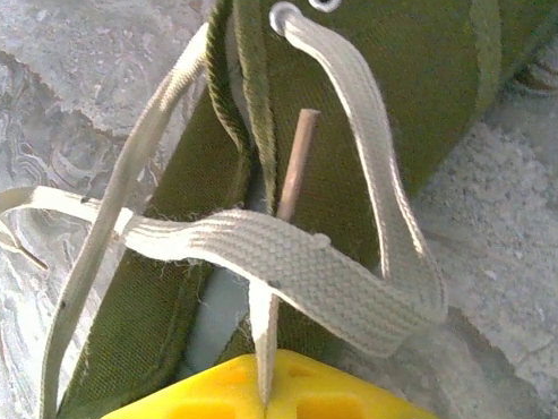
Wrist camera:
The distance between the camera and the surface at (x=154, y=359) comes out to 12.3 cm.
The distance between the camera and the surface at (x=350, y=104) comes out to 9.1 cm.
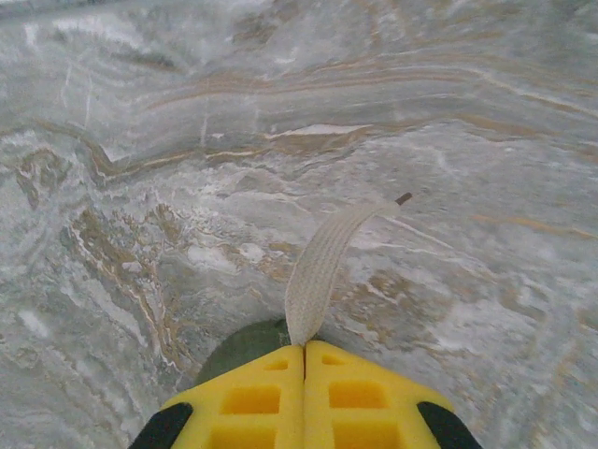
The distance between the camera and the surface at (x=190, y=61) comes out to 27.4 cm.
The distance between the camera and the surface at (x=502, y=322) comes out to 20.9 cm.
